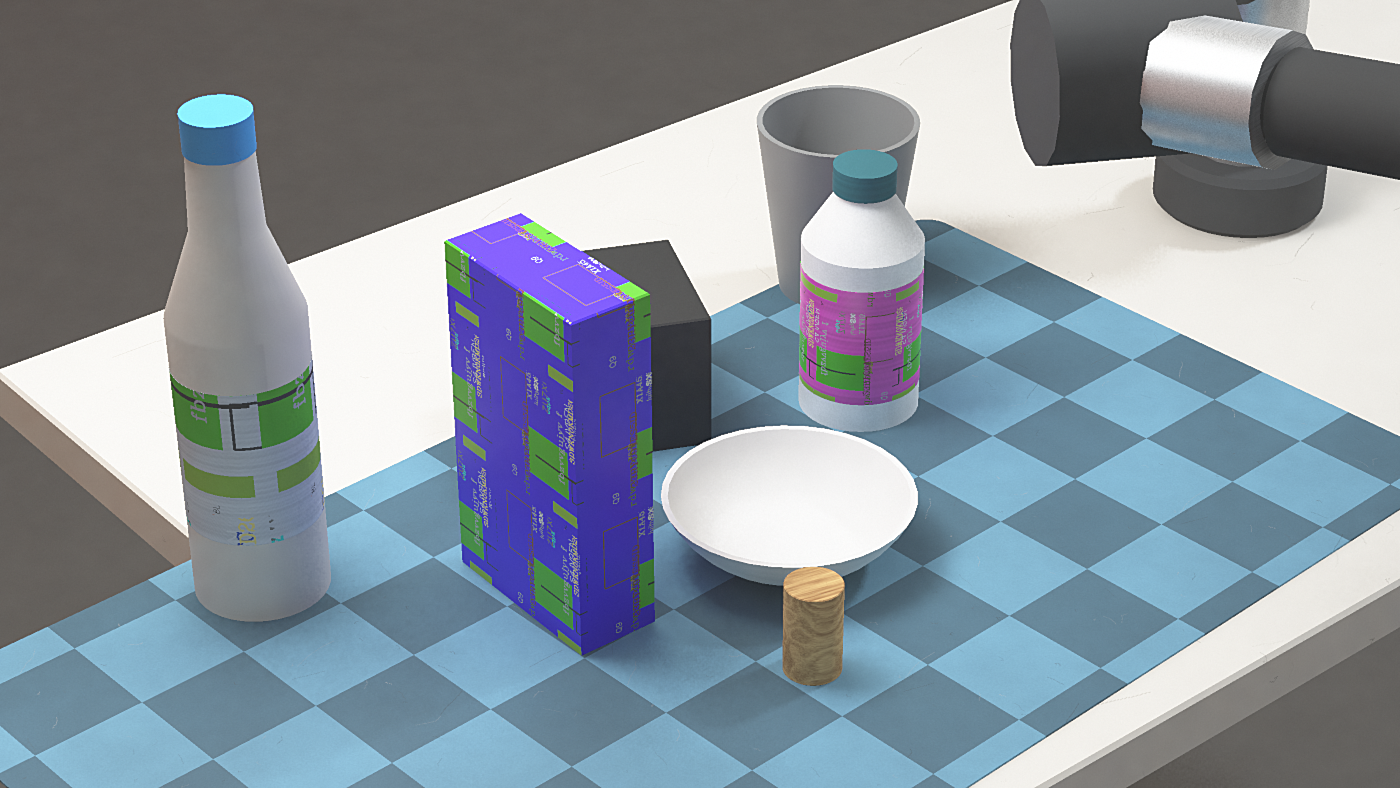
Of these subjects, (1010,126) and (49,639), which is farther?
(1010,126)

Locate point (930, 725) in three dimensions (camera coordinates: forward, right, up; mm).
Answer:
(1192, 95, -137)

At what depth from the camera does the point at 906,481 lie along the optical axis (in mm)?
1295

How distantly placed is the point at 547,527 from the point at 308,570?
0.114 meters

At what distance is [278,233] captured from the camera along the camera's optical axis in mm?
3241

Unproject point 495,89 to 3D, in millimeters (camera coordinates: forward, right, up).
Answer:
(3557, -252, 375)

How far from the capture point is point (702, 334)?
52.87 inches

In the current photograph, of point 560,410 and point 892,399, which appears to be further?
point 892,399

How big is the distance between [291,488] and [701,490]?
194mm

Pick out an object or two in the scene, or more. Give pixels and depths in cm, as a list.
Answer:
- bottle [861, 300]: 134.7 cm
- box [553, 429]: 118.6 cm

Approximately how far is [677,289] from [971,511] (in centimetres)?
17.4

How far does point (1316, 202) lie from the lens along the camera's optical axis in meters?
1.557

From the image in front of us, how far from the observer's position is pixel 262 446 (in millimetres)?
1210

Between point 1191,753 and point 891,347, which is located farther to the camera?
point 1191,753

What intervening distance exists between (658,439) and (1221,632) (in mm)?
284

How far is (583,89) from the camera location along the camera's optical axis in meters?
3.556

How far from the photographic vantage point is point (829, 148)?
150.5 cm

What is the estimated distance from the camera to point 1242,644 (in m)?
1.240
